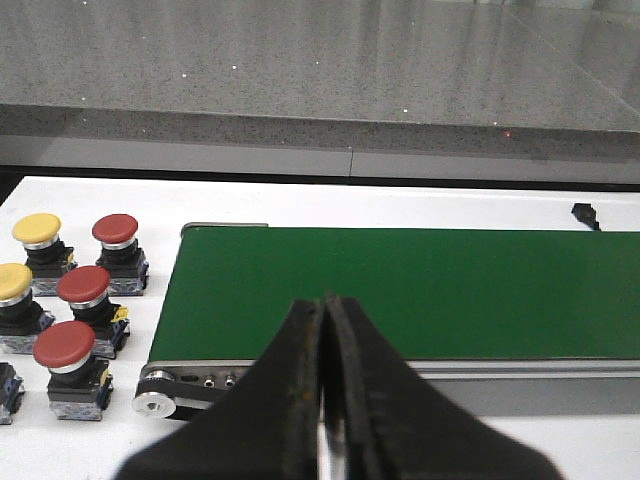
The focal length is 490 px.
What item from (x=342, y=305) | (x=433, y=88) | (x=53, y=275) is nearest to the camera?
(x=342, y=305)

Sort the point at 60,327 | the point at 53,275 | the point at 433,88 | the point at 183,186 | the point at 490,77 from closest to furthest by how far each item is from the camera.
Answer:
the point at 60,327 < the point at 53,275 < the point at 183,186 < the point at 433,88 < the point at 490,77

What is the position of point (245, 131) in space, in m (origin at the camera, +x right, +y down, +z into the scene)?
(-0.092, -0.105, 0.596)

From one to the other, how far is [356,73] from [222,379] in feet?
1.675

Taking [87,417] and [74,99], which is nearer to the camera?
[87,417]

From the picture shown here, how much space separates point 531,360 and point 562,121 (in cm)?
38.0

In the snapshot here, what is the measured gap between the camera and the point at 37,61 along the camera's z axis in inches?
26.47

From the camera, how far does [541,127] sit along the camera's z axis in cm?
60.6

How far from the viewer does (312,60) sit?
2.466 feet

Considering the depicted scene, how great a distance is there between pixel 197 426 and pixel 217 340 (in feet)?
0.980

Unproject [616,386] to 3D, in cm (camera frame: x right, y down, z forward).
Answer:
(25.1, 14.3, 42.0)

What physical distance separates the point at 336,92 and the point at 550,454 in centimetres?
47.1

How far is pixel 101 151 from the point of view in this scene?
61.1 centimetres

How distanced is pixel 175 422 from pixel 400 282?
0.676 feet

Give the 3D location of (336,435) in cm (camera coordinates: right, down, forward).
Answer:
(0.3, 4.5, 10.1)

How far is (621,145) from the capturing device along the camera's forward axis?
623mm

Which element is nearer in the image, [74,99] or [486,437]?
[486,437]

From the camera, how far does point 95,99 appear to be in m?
0.586

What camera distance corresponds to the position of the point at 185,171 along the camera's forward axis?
636 millimetres

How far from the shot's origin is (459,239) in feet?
1.505

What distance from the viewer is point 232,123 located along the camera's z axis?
589 mm

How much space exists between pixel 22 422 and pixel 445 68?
26.95 inches

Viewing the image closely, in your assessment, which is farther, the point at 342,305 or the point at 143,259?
the point at 143,259
